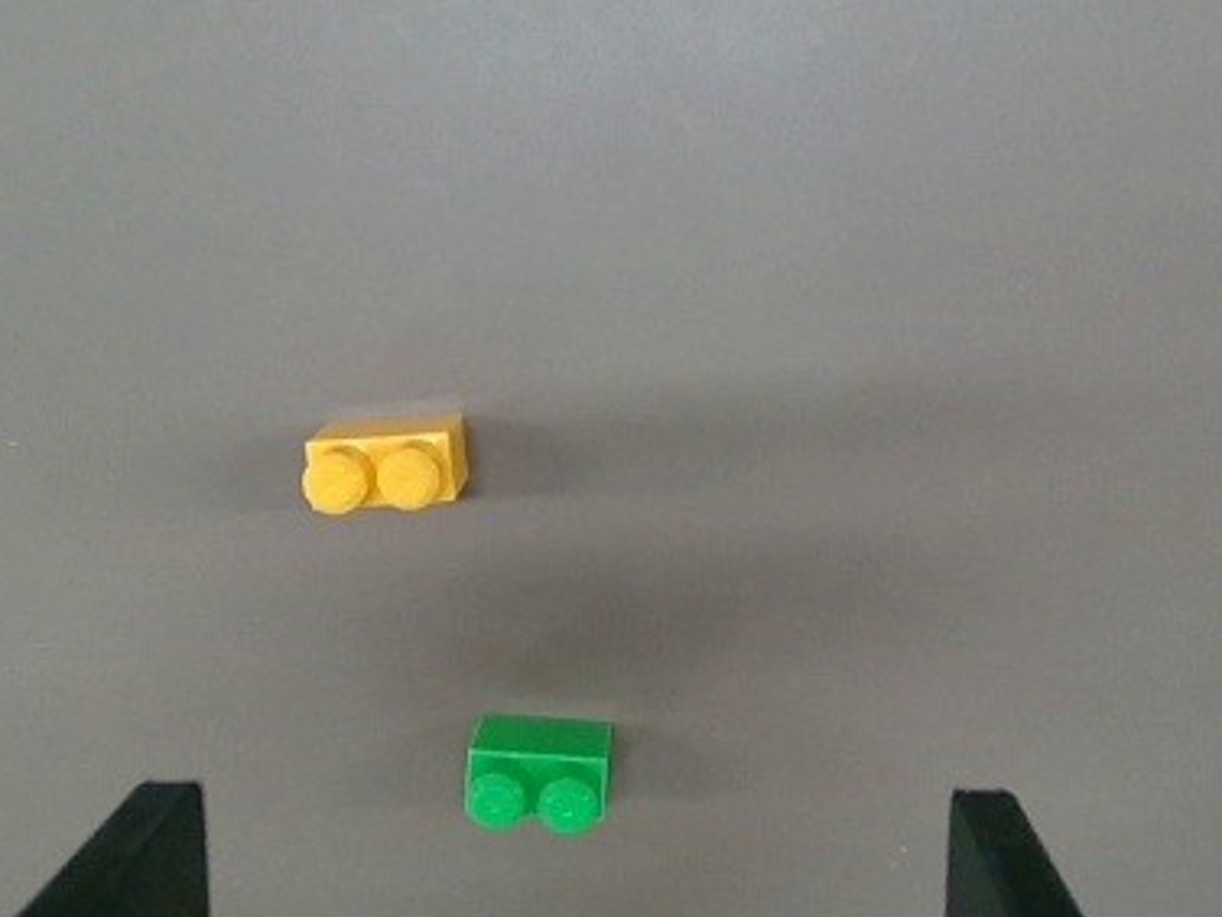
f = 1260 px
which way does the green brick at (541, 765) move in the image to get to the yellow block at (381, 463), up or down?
up
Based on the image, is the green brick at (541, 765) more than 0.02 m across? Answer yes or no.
yes
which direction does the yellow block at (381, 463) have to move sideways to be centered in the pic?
right
